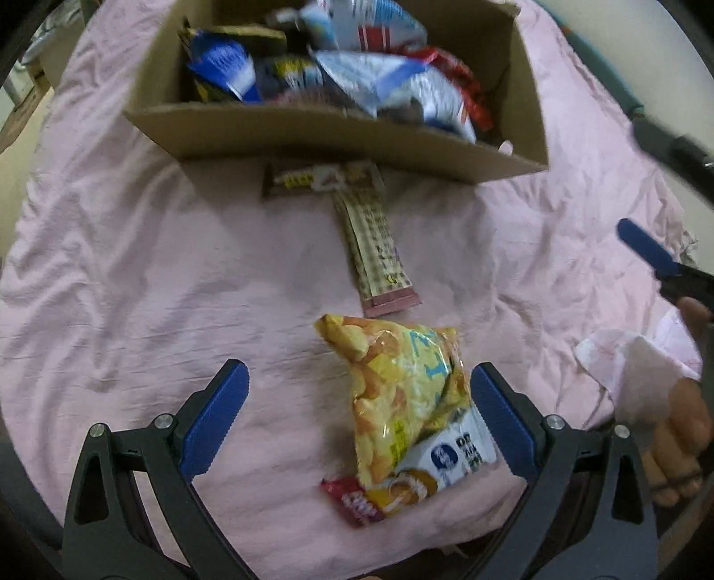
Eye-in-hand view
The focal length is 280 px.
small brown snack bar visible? Yes.
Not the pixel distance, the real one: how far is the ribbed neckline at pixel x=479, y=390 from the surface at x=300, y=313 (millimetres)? No ribbed neckline in view, so I can't say.
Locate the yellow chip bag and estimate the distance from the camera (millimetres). x=411, y=411, 122 mm
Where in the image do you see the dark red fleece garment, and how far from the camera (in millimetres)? I'd need a view that shows the dark red fleece garment, and this one doesn't.
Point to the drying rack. I don't see any drying rack in this image.
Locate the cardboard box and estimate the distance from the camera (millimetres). x=339, y=134, 143 mm
